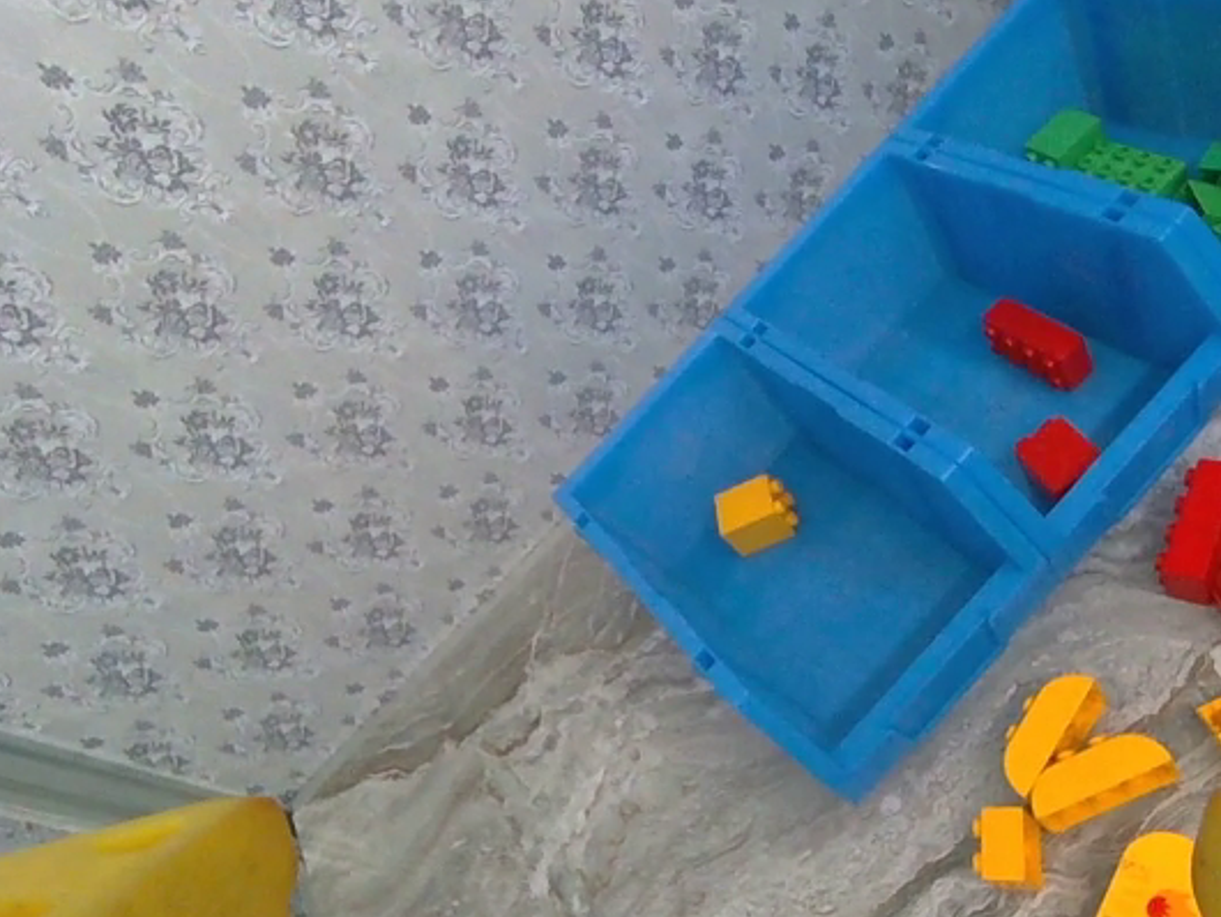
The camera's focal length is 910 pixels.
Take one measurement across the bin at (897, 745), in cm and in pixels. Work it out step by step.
Real size: about 24.9 cm
Opposite edges: (861, 166), (1175, 457)
Size in pixels = sqrt((1175 - 861)^2 + (457 - 166)^2) = 428 px
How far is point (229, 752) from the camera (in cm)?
68.5
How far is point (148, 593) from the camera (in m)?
0.591
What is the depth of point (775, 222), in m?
0.698
